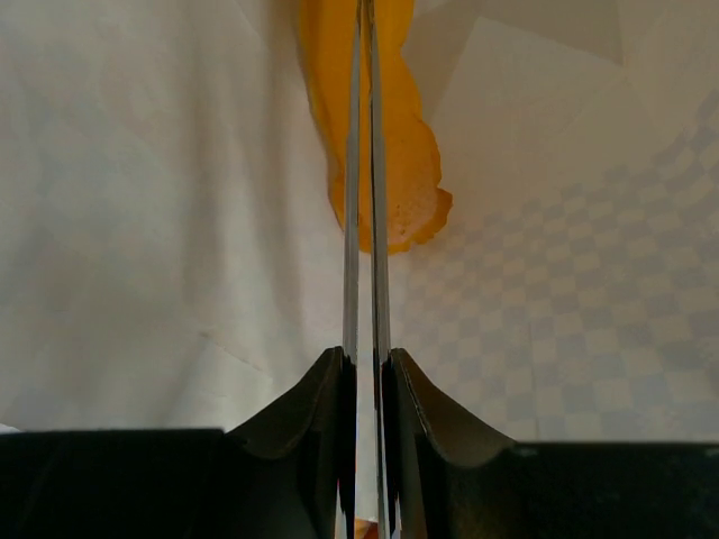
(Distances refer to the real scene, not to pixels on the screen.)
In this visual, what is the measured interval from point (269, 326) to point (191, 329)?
5.3cm

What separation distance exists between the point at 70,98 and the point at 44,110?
0.012m

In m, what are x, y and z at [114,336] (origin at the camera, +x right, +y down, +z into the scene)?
(-0.131, 0.031, 0.226)

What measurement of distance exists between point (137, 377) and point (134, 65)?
6.25 inches

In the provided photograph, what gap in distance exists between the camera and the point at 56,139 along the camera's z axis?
191mm

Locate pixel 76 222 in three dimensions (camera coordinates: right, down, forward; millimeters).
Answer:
(-135, -25, 203)

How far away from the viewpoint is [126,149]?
21.1 cm

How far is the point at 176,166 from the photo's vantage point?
23.0 centimetres

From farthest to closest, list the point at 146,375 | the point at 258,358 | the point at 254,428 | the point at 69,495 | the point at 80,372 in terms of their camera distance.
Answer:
the point at 258,358 → the point at 146,375 → the point at 80,372 → the point at 254,428 → the point at 69,495

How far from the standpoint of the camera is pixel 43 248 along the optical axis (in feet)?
0.642

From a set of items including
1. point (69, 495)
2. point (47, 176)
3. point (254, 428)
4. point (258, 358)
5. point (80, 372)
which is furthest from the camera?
point (258, 358)

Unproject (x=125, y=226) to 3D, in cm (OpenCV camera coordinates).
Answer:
(-12.1, -2.5, 21.8)

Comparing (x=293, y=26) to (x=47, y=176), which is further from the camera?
(x=293, y=26)

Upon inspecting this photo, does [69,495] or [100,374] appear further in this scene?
[100,374]

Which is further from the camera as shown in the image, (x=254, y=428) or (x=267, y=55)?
(x=267, y=55)

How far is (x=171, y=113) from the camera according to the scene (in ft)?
0.727

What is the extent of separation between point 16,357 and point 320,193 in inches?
7.42

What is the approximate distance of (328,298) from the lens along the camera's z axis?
0.327m

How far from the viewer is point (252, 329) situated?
28.5cm

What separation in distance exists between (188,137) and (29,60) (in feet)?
0.228

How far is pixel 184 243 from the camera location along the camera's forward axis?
0.791 ft

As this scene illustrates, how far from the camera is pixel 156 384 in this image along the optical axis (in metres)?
0.247

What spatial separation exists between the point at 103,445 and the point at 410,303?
14.64 inches
